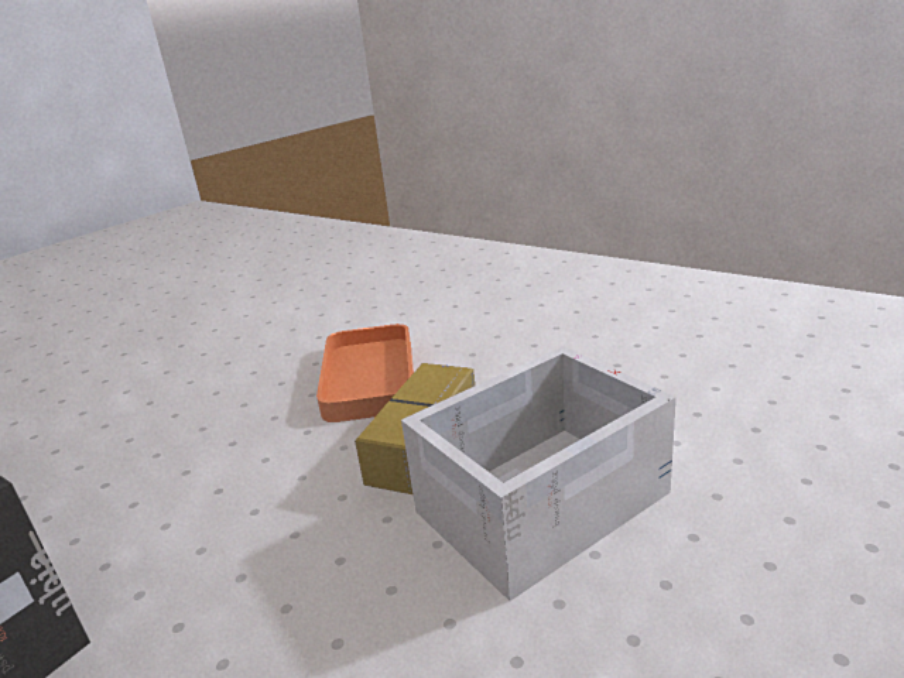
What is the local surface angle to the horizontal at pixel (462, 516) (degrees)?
90°.
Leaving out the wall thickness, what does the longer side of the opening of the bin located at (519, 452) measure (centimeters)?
6.1 centimetres.
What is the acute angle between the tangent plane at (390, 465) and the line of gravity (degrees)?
0°.
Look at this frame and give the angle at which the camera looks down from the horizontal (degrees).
26°.
